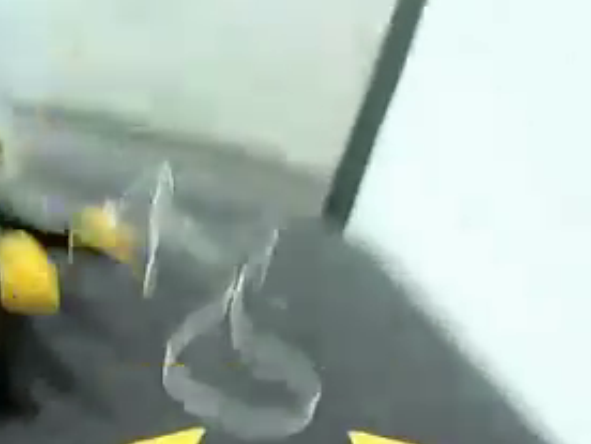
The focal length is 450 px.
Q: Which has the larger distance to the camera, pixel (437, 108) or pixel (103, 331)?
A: pixel (437, 108)
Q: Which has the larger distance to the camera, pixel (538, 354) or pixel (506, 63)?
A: pixel (506, 63)
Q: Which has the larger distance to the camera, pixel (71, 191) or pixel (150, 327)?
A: pixel (71, 191)
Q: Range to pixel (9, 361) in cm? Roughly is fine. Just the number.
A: 29
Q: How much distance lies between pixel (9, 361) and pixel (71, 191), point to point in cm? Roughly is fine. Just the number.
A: 44
